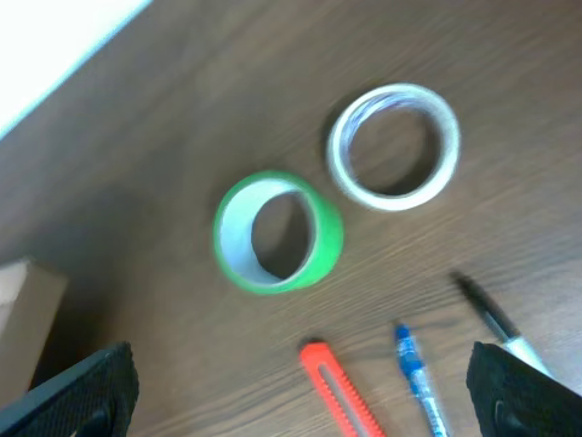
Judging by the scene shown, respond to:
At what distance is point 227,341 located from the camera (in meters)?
0.346

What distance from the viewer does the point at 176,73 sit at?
0.399 meters

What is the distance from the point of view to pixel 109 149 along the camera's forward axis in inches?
16.61

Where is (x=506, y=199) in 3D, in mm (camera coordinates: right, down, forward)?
(154, -13, 274)

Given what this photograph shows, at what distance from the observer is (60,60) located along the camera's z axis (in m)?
0.440

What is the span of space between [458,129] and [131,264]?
32.3 cm

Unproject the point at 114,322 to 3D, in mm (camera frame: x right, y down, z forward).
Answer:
(-174, 103, 395)

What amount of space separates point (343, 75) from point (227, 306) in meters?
0.223

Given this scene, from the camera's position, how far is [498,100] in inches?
11.14

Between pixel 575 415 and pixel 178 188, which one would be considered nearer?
pixel 575 415

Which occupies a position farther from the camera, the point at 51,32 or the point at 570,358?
the point at 51,32

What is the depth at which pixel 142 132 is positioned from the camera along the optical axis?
0.408m

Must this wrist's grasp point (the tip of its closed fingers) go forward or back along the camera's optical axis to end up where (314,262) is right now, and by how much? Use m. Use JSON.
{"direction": "forward", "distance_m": 0.182}

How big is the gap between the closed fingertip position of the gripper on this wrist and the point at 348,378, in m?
0.229

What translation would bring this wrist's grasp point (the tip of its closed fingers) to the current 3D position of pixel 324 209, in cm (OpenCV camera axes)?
(2.1, -4.1, 19.3)

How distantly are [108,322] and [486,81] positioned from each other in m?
0.403

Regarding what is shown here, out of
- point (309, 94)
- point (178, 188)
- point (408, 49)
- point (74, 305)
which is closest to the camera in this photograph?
point (408, 49)

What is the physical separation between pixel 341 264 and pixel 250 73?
19.5 cm

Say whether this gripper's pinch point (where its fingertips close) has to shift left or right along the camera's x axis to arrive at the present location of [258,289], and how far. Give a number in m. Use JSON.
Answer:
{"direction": "left", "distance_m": 0.026}

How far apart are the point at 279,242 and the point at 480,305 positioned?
0.534 ft

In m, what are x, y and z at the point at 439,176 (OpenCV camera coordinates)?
(0.106, -0.030, 0.275)

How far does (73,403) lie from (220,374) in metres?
0.294

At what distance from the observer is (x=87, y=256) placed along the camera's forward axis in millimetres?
417

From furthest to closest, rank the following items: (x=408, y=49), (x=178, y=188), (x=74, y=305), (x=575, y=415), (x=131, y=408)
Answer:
1. (x=74, y=305)
2. (x=178, y=188)
3. (x=408, y=49)
4. (x=131, y=408)
5. (x=575, y=415)

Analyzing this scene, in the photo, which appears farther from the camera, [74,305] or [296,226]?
[74,305]

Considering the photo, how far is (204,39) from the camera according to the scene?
1.282 feet

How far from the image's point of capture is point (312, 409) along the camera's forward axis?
12.27 inches
